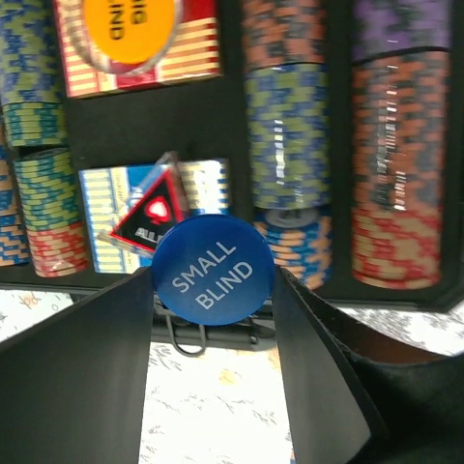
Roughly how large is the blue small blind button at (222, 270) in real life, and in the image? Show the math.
Physical span: about 4.6 cm
Edge pixels: (152, 270), (273, 270)
Span in the image = 273 - 152 = 121 px
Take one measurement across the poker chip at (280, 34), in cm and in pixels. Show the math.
Physical span: about 3.7 cm
Edge pixels: (242, 35), (324, 33)
Span in the image = sqrt((324 - 242)^2 + (35 - 33)^2) = 82 px
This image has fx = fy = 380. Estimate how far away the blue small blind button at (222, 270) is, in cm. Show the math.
Distance from the camera = focal length * physical span / span in the image = 380 * 4.6 / 121 = 14.4 cm
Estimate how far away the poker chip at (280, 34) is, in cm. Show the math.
Distance from the camera = focal length * physical span / span in the image = 380 * 3.7 / 82 = 17.1 cm
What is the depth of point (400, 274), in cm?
17.6
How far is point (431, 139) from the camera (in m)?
0.162
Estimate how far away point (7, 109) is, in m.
0.223
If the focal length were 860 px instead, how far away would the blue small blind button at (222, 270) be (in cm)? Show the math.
Distance from the camera = focal length * physical span / span in the image = 860 * 4.6 / 121 = 32.7 cm
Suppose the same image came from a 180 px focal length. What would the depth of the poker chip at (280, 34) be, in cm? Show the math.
Distance from the camera = focal length * physical span / span in the image = 180 * 3.7 / 82 = 8.1 cm
